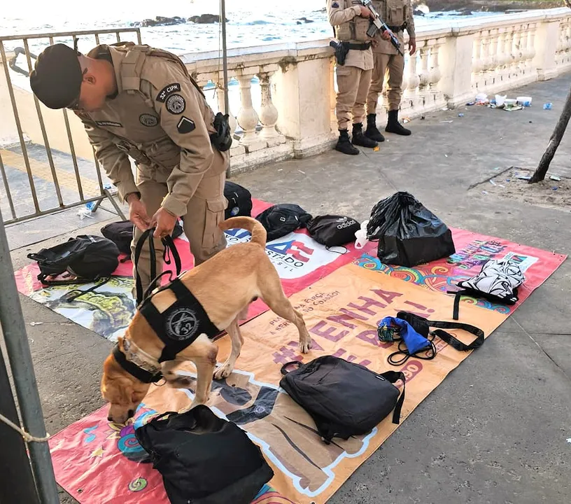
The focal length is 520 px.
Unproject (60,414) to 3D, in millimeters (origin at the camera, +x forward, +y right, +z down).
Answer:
(2926, -1263, 913)

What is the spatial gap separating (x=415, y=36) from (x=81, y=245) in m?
6.55

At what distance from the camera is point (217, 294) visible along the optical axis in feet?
8.89

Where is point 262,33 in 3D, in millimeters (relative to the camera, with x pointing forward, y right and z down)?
(12219, -533, -5110)

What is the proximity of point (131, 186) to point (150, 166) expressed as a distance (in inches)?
6.9

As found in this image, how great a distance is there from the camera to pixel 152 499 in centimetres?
234

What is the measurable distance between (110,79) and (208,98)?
4.24 metres

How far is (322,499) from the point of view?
7.60ft

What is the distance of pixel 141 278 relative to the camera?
3434mm

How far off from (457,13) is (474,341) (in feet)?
63.5

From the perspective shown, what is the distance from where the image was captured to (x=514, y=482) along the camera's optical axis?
2.36m

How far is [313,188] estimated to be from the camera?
6.41 meters

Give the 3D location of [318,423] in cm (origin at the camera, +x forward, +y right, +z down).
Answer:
(271, 17, 89)

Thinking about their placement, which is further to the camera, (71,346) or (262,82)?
(262,82)

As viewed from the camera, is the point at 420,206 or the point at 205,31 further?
the point at 205,31

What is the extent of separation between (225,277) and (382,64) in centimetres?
608

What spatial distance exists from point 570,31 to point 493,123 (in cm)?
672

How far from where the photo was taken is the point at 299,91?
23.7 feet

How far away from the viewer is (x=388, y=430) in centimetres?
269

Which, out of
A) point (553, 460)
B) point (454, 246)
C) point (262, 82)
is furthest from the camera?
point (262, 82)

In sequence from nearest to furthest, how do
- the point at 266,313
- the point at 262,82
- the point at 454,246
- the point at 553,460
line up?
the point at 553,460 < the point at 266,313 < the point at 454,246 < the point at 262,82

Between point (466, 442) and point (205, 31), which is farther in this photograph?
point (205, 31)

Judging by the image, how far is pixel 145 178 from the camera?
3318 mm
